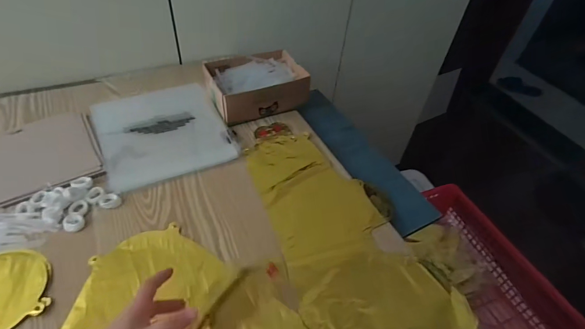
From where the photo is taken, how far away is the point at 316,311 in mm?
434

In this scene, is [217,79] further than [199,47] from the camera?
No

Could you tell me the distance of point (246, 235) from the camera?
19.75 inches

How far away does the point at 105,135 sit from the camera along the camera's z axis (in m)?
0.607

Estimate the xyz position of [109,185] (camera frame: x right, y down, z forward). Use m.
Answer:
(-0.287, 0.033, 0.540)

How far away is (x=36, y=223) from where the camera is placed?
1.586ft

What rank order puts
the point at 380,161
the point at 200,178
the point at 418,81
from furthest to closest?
1. the point at 418,81
2. the point at 380,161
3. the point at 200,178

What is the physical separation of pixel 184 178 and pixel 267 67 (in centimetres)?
30.0

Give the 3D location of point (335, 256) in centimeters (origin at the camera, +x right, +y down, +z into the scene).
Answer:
(6.2, 13.0, 48.9)

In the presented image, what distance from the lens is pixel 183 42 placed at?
79.5 cm

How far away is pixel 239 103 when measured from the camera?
25.65 inches

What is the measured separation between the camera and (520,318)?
862mm

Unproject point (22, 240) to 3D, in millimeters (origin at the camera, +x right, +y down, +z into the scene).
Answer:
(-368, 104, 470)

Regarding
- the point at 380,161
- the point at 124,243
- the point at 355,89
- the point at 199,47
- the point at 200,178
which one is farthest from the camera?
the point at 355,89

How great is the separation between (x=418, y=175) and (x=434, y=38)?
548 mm

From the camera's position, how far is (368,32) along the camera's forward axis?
1.486 meters

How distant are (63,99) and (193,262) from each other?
470 mm

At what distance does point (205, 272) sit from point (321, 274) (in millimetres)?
155

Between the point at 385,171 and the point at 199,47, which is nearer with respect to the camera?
the point at 385,171

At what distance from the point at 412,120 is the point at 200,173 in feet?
3.831

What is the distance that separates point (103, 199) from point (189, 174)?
131 mm

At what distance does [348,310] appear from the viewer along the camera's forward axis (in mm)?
438
